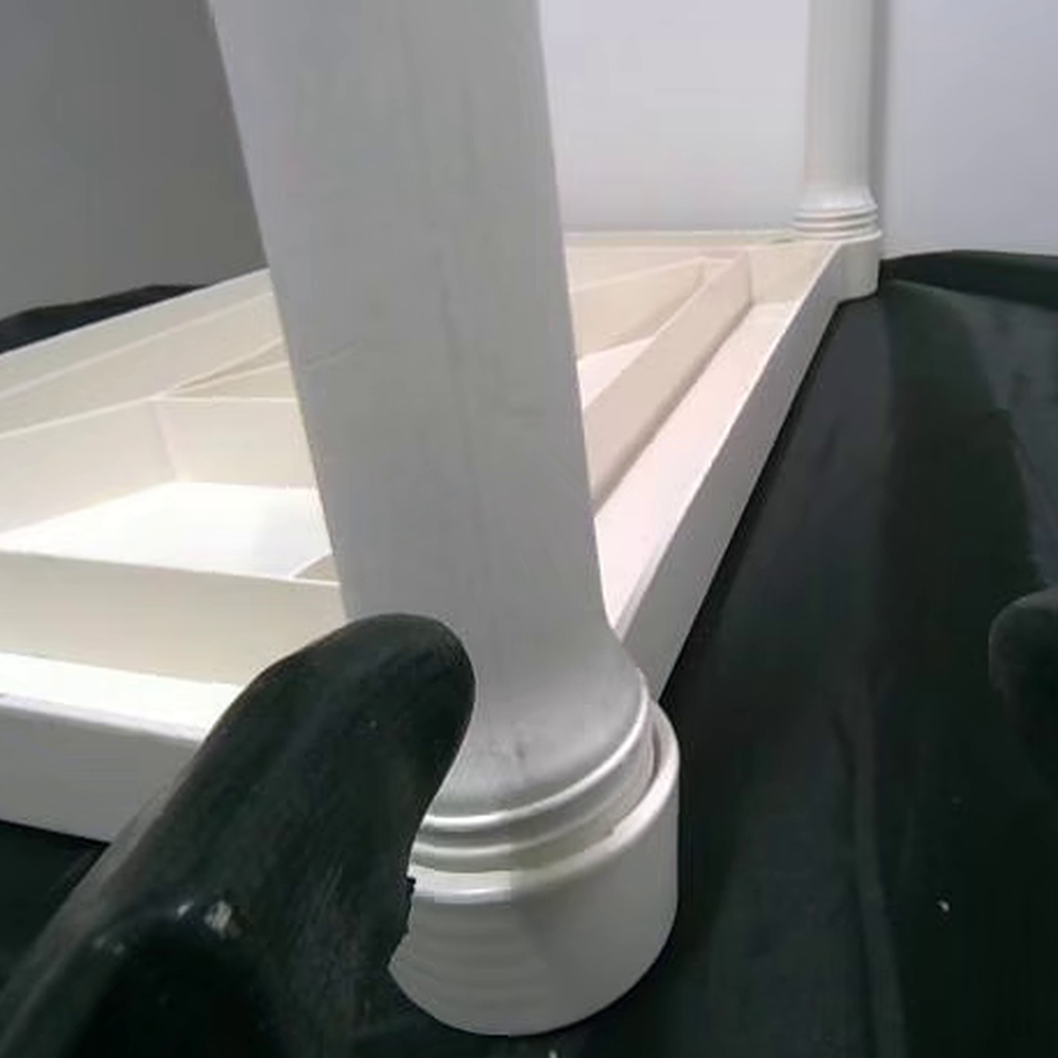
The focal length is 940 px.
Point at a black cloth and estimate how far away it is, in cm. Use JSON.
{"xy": [811, 982], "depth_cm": 15.5}
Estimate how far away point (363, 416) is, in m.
0.111
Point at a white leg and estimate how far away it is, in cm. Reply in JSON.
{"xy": [391, 116], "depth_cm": 10.0}
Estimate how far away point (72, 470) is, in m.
0.329
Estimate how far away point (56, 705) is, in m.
0.165
